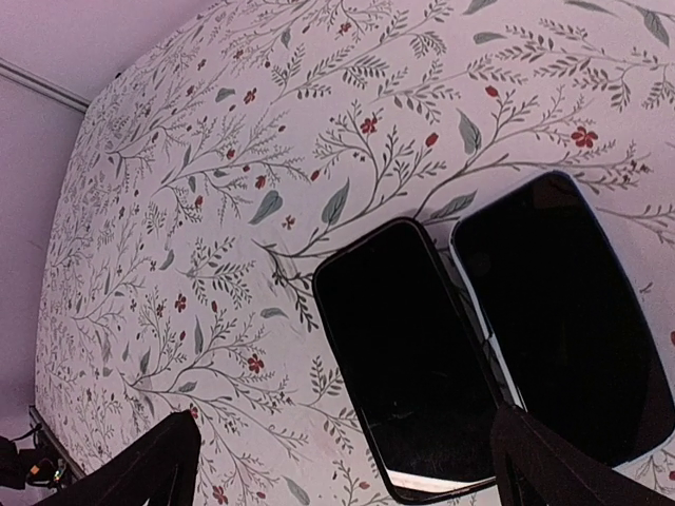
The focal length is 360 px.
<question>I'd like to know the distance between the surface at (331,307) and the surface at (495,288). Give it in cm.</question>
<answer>About 9.1 cm.</answer>
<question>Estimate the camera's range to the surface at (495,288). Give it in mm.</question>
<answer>Its depth is about 160 mm.</answer>
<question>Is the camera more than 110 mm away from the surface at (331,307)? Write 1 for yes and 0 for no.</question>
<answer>1</answer>
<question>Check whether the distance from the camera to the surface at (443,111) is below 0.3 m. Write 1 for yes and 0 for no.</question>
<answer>1</answer>
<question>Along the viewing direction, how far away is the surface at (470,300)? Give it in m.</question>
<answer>Close to 0.178 m.</answer>
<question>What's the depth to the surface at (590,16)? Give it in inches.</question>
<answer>Roughly 6.4 in.</answer>
